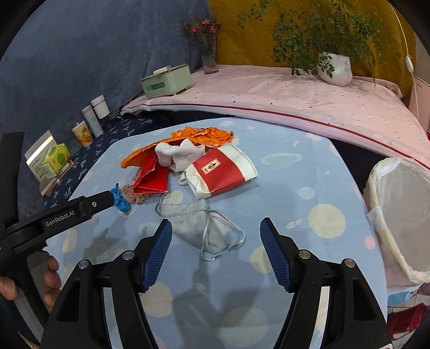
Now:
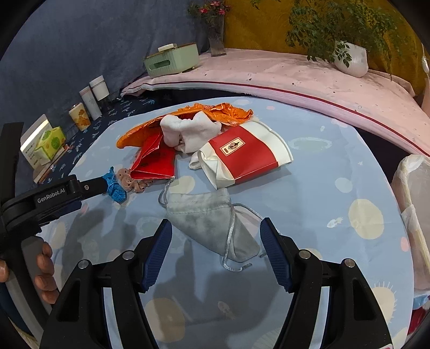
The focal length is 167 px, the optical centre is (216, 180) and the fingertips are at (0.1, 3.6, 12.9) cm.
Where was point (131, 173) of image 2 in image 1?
[134, 188]
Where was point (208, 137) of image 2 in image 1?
[193, 159]
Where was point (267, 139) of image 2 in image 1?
[237, 160]
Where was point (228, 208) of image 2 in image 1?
[204, 214]
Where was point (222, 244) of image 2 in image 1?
[200, 240]
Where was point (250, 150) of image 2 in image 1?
[224, 169]
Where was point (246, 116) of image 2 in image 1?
[228, 137]
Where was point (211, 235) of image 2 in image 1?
[192, 233]
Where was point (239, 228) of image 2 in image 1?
[213, 229]
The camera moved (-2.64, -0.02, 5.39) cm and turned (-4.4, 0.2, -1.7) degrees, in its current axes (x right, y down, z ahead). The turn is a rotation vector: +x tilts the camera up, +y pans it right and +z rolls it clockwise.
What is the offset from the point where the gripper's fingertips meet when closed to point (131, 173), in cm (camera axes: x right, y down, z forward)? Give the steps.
Match in image 1: (134, 188)
Lens distortion: small
With the camera's turn undone = (134, 188) rotated by (4.4, -0.2, 1.7) degrees = (133, 173)
Disparity in x = 133 − 131 = 2 px, too small to triangulate
Depth ≈ 18.0 cm
Right of the camera ≈ -10.0 cm
Down from the camera ≈ -0.9 cm
From the fingertips = (right, down, depth) − fingertips = (-10.0, -0.9, 18.0) − (0.1, 3.6, 12.9) = (-10.1, -4.5, 5.1) cm
Between the fingers? no
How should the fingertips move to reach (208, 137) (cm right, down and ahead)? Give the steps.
Match in image 1: (193, 159)
Lens distortion: small
With the camera's turn undone = (193, 159) rotated by (4.4, -0.2, 1.7) degrees = (193, 145)
Disparity in x = 193 − 208 = -15 px
Pixels from centre = 193 − 216 = -23 px
Depth = (focal length × move right − pixels from centre × move ahead) ÷ disparity = (167 × (-2.64) − (-23) × 5.39) ÷ (-15) = (-440.88 − (-123.97)) ÷ (-15) = -316.91 ÷ (-15) = 21.1 cm
Right of the camera = (x − centre x) × depth ÷ focal length = (208 − 216) × 21.1 ÷ 167 = -1.0 cm
Down from the camera = (y − centre y) × depth ÷ focal length = (137 − 180) × 21.1 ÷ 167 = -5.4 cm
From the fingertips = (right, down, depth) − fingertips = (-1.0, -5.4, 21.1) − (0.1, 3.6, 12.9) = (-1.1, -9.0, 8.2) cm
Between the fingers? no
